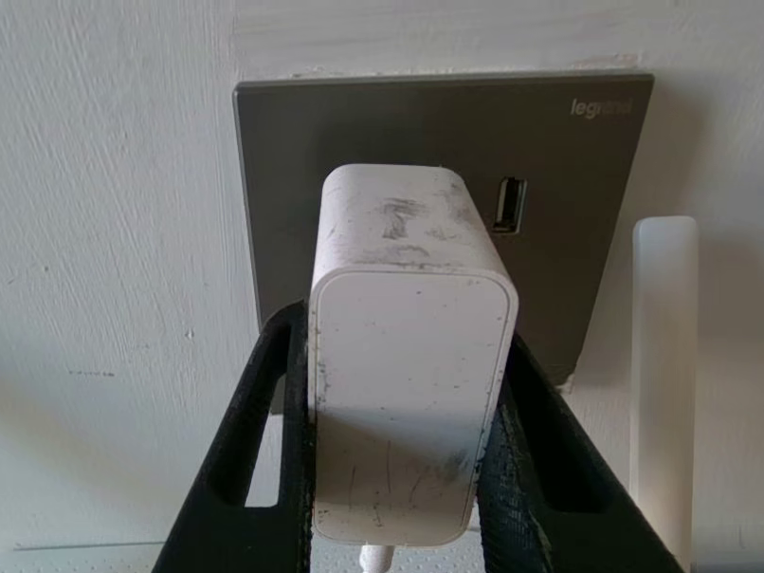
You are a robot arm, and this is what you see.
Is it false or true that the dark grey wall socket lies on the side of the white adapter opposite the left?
true
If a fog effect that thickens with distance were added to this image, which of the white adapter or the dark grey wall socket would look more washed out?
the dark grey wall socket
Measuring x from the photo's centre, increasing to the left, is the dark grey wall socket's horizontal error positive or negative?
negative
